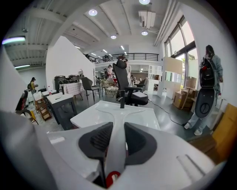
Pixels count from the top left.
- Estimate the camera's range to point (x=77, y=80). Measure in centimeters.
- 163.6cm
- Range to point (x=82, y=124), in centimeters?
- 31.5cm
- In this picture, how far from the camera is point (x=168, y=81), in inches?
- 80.6in
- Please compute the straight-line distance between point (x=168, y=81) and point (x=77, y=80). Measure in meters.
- 3.725m
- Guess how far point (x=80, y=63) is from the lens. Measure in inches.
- 132.8in
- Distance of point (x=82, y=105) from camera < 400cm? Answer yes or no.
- yes
